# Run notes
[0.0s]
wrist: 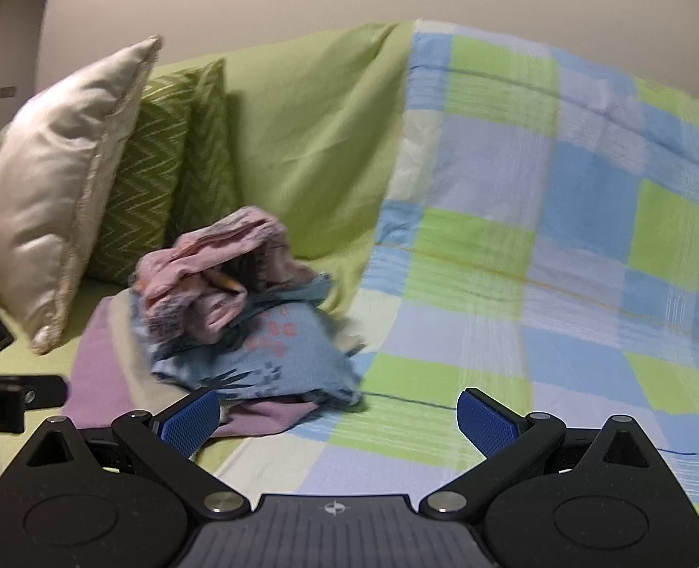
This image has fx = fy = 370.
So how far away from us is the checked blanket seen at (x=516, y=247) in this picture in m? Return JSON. {"answer_m": 0.517}
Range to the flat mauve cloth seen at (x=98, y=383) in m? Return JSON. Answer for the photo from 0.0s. {"answer_m": 0.293}
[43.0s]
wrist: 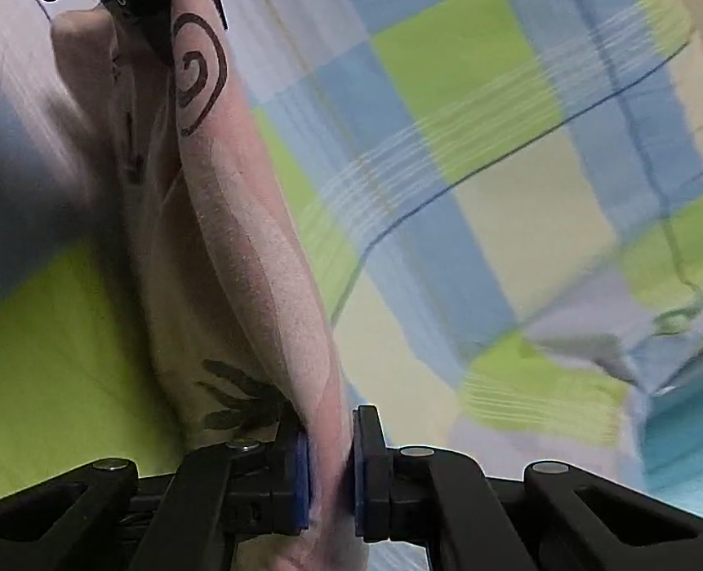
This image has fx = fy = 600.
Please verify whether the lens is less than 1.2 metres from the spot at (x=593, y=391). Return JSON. {"answer": true}
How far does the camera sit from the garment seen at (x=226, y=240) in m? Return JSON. {"answer_m": 0.138}
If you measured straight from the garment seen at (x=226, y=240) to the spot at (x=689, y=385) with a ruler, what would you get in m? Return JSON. {"answer_m": 0.791}
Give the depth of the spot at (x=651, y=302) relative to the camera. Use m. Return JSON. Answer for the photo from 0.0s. {"answer_m": 0.475}
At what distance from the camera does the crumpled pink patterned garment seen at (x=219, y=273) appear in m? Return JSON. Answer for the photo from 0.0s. {"answer_m": 0.335}
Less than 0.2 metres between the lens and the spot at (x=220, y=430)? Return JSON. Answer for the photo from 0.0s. {"answer": false}
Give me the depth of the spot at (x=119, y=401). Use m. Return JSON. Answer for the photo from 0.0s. {"answer_m": 0.279}
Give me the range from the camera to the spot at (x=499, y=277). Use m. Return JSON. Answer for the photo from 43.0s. {"answer_m": 0.668}
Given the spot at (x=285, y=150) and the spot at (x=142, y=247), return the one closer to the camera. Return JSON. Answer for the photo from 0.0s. {"answer": "spot at (x=142, y=247)"}
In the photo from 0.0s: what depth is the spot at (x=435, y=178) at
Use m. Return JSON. {"answer_m": 0.538}
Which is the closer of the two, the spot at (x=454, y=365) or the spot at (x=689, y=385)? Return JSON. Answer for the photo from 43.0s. {"answer": "spot at (x=454, y=365)"}
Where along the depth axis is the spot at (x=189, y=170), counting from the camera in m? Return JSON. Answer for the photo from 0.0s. {"answer_m": 0.604}
